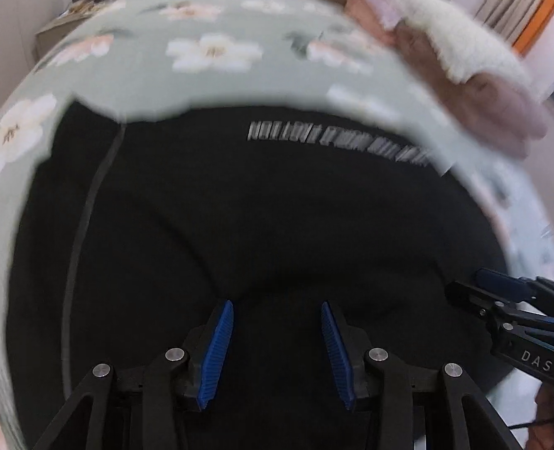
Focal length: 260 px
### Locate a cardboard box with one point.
cardboard box not visible

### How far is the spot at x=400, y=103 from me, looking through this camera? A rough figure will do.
0.50 meters

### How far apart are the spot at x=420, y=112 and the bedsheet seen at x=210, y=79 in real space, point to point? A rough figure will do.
0.48 meters

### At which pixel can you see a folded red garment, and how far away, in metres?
folded red garment not found

